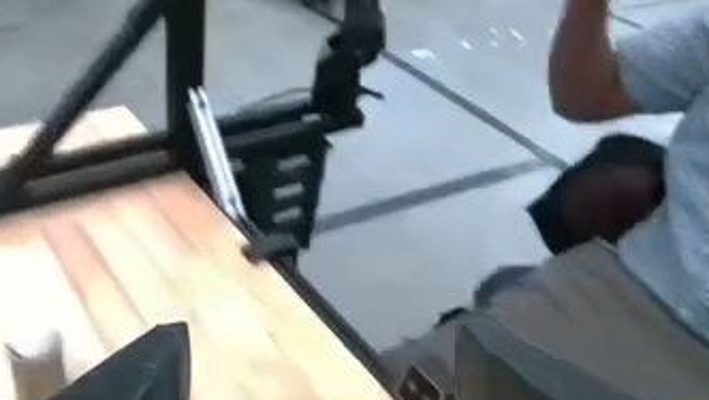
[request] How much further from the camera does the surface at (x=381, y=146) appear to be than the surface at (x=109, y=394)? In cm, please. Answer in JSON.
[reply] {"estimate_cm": 263.7}
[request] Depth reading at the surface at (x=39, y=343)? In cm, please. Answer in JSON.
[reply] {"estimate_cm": 47.2}
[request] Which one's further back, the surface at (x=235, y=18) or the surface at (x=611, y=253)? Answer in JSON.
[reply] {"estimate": "surface at (x=235, y=18)"}
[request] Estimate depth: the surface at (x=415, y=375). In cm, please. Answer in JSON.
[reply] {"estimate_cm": 57.4}
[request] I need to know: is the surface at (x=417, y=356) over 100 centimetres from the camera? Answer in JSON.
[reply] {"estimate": false}
